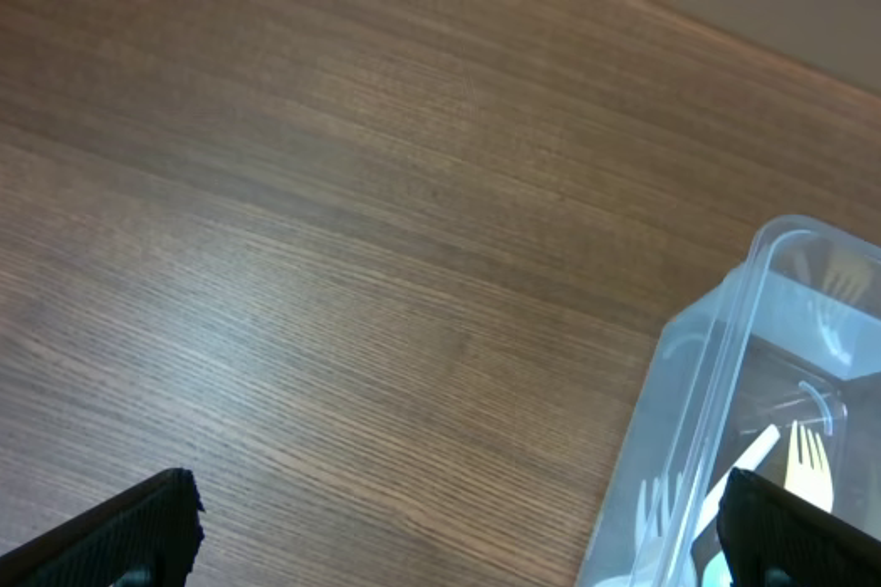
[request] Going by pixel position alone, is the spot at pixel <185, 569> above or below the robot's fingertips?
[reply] below
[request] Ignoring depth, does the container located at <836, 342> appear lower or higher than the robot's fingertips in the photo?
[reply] higher
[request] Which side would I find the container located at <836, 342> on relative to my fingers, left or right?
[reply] right
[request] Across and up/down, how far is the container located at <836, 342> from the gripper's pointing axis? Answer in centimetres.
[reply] 18.9 right and 6.5 down
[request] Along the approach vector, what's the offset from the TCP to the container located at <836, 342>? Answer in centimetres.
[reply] 16.5
